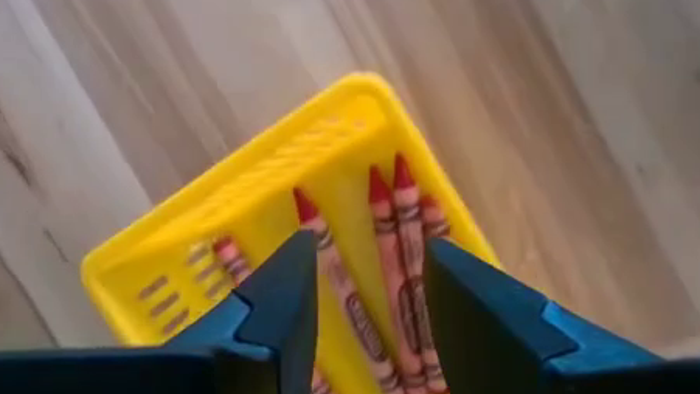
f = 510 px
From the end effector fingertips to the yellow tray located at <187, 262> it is 10.3 cm.
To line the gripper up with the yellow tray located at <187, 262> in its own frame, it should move 6.6 cm to the left and 4.2 cm down.
